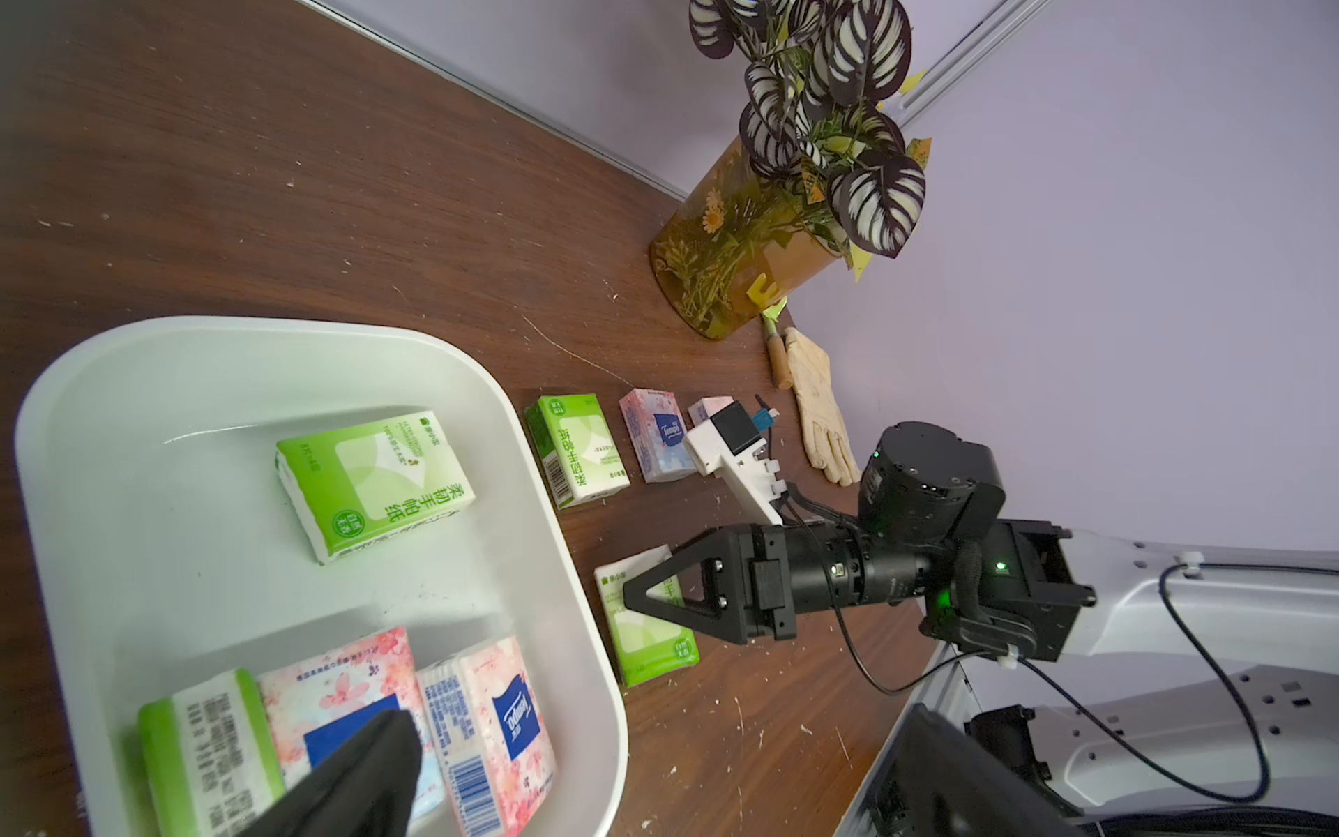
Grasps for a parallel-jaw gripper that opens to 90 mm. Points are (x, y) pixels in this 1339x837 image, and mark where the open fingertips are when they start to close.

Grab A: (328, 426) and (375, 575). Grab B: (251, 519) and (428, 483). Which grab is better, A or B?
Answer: A

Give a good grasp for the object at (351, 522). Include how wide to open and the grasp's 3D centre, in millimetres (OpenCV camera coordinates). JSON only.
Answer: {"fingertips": [[347, 423], [406, 560]], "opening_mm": 75, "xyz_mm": [-154, 18, 246]}

